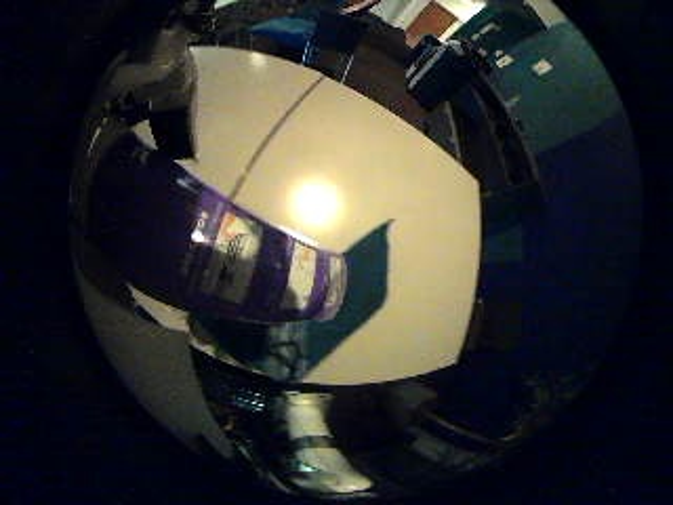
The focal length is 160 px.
Query: whats closer to the camera the spot at (308, 213) or the white worktop @ (379, 211)
Answer in a sentence.
Result: The spot at (308, 213) is in front.
Query: How far away does the spot at (411, 341) sit from the point where this was shot? Tell me briefly.
Result: Roughly 13.3 in from the viewpoint.
